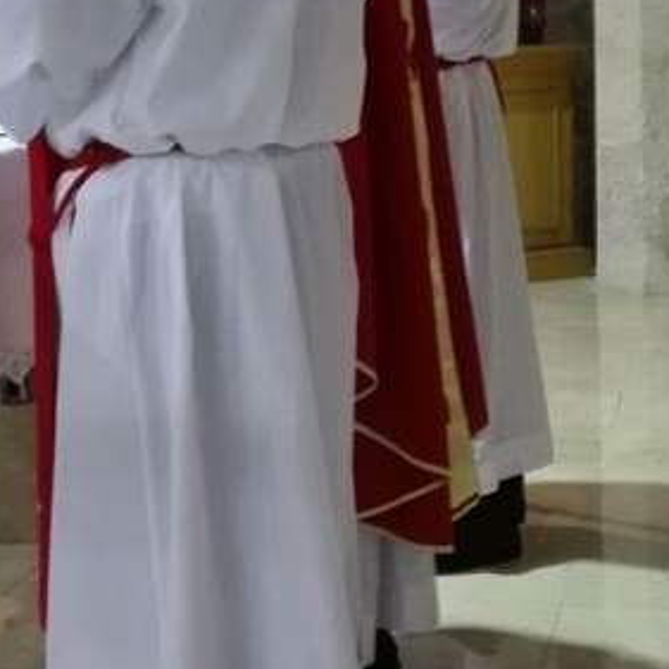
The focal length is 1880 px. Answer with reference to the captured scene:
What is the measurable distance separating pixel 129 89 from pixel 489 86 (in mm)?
1798

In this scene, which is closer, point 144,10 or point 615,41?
point 144,10

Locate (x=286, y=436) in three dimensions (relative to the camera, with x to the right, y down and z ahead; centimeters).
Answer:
(-5, 11, 197)

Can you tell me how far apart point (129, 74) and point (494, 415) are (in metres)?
1.78

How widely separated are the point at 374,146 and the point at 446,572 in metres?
1.36

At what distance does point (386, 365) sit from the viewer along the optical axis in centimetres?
245

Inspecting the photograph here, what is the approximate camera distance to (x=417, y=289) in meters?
2.44

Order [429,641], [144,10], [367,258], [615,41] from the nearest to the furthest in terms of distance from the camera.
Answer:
[144,10] → [367,258] → [429,641] → [615,41]

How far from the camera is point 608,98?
22.6ft

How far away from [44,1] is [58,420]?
0.46 meters

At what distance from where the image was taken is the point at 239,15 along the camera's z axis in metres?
1.89

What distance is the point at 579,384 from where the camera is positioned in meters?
5.27

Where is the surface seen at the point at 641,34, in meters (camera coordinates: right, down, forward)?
(1.11, -1.08, 6.79)

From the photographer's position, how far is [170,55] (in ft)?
6.15

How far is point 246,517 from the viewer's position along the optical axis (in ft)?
6.53

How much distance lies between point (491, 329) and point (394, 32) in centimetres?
123

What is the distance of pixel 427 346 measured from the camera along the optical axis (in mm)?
2444

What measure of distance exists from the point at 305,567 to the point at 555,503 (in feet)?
7.10

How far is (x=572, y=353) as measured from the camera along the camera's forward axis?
5.74 m

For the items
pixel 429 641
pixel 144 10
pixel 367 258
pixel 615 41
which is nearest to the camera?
pixel 144 10

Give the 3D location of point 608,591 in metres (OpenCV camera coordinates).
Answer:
(0.49, 0.46, 3.47)

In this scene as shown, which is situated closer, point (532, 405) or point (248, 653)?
point (248, 653)
